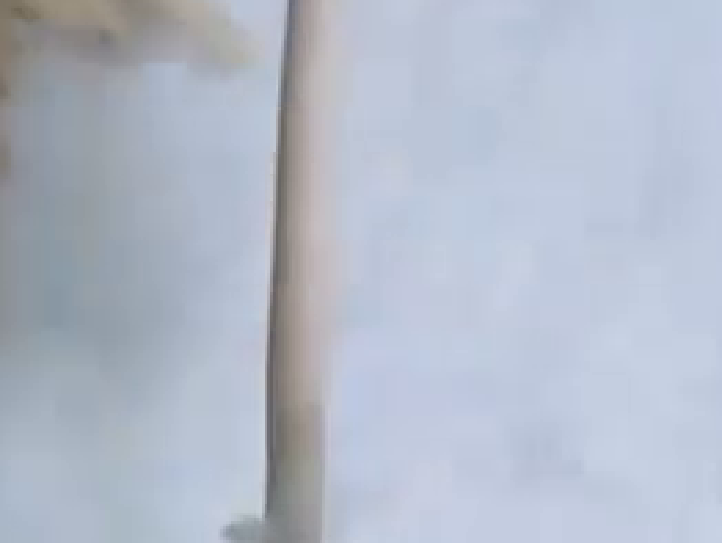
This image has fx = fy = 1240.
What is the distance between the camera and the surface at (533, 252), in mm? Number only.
180
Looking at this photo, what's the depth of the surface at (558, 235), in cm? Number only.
18.0
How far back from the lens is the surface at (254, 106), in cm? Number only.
16.7
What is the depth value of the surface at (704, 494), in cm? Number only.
19.1
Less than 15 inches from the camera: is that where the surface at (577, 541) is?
yes
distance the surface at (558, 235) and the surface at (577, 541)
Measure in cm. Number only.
4.6
